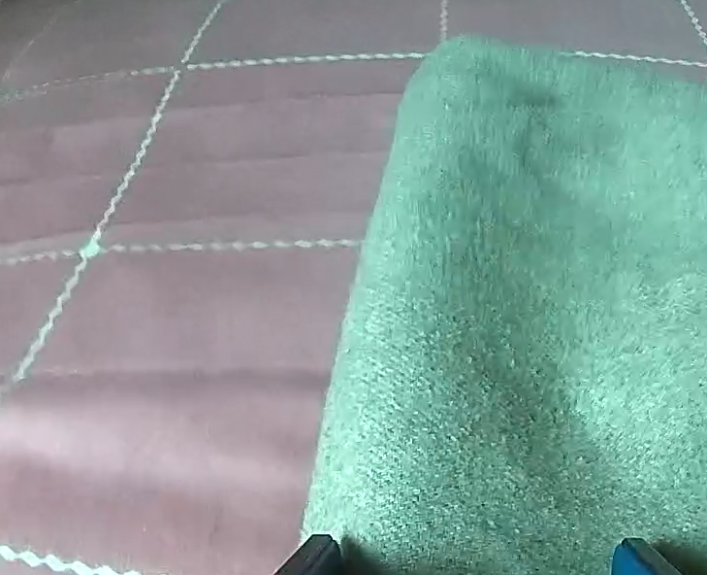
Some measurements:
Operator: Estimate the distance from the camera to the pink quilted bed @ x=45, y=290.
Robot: 11.5 in.
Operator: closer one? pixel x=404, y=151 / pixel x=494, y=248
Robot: Pixel x=494, y=248.
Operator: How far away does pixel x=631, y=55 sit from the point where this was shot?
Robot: 14.9 in.
